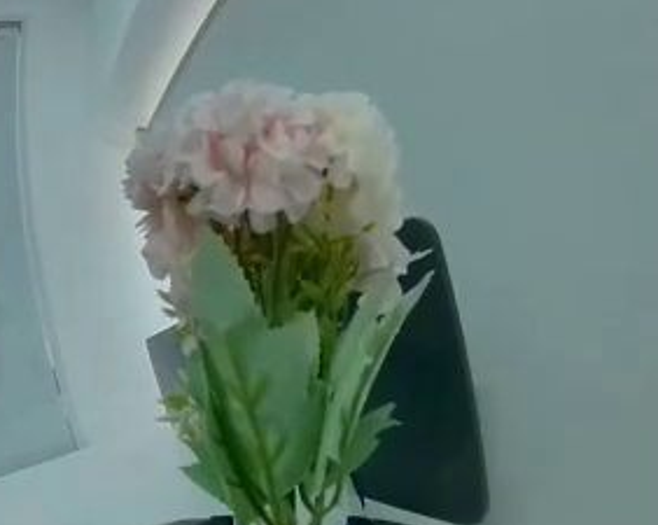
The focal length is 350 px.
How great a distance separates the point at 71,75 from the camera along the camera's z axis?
3.450ft

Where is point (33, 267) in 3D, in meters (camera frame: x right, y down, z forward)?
(-0.854, -0.029, 0.846)

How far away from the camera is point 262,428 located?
8.8cm

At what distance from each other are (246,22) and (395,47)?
377mm

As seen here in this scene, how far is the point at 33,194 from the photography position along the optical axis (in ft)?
2.943

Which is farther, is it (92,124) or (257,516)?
(92,124)

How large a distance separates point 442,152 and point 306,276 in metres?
0.361

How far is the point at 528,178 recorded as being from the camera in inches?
13.43

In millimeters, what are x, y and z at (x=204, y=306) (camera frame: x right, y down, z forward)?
(-34, 11, 93)

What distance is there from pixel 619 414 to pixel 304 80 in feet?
1.967

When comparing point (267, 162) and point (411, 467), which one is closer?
point (267, 162)

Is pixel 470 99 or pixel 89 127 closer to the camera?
pixel 470 99

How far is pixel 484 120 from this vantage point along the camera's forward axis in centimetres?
36.9

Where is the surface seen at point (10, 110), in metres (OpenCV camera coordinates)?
(-1.025, -0.570, 0.915)

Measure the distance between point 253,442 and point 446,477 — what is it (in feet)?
0.671

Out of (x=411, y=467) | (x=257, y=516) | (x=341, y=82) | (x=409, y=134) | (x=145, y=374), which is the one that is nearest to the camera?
(x=257, y=516)

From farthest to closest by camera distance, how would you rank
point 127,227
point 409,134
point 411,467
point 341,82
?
point 127,227 > point 341,82 > point 409,134 > point 411,467

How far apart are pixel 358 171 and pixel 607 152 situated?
1.040 feet

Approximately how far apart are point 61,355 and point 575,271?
1.148 metres

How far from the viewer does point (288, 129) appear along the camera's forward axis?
0.330 ft

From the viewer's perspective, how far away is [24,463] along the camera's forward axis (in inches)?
26.33

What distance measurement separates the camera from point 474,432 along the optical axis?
8.30 inches

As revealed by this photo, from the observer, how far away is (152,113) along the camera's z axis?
3.448 ft
